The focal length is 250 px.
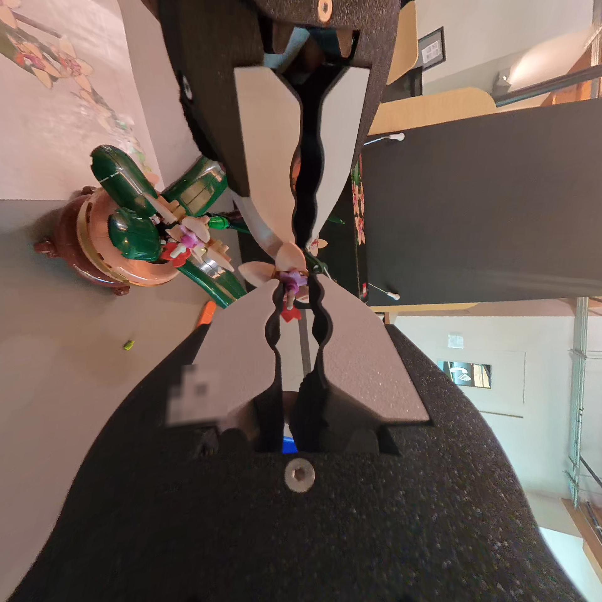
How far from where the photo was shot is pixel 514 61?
3547 millimetres

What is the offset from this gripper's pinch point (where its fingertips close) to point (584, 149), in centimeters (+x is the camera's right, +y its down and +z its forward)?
(41.3, -20.9, 22.3)

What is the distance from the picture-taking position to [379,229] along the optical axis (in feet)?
1.406

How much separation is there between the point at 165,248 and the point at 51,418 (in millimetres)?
166

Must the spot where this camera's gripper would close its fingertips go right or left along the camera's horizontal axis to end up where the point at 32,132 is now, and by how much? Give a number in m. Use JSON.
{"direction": "left", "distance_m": 0.203}

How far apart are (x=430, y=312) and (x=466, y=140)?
4592 millimetres

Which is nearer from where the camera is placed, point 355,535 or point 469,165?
point 355,535

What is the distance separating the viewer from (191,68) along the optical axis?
0.071 metres

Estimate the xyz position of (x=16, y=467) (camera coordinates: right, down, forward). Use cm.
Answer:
(-20.5, 12.0, 18.2)

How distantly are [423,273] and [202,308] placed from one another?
35.6 cm

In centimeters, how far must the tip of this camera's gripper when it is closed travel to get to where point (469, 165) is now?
41.4

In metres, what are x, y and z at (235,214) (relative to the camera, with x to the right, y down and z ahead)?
(-0.051, -0.068, 0.198)

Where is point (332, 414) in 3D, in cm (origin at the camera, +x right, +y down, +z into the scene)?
(0.9, 3.2, 7.1)

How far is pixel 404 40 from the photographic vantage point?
60.25 inches

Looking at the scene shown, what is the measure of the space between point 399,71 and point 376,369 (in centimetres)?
219.6

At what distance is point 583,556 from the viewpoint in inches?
140.56

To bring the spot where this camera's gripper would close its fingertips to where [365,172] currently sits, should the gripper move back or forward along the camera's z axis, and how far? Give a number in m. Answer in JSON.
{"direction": "forward", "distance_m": 0.277}

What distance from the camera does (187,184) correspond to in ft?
0.613

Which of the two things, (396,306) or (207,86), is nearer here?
(207,86)

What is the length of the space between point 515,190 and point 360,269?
27.7 cm

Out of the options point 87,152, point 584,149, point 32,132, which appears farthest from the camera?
point 584,149

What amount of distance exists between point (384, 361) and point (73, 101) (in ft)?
1.055

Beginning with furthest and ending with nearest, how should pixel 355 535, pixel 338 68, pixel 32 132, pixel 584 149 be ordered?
1. pixel 584 149
2. pixel 32 132
3. pixel 338 68
4. pixel 355 535

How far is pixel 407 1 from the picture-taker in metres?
1.586

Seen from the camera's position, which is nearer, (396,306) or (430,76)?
(396,306)

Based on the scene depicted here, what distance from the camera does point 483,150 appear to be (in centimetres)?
38.7

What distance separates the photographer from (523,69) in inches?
143.34
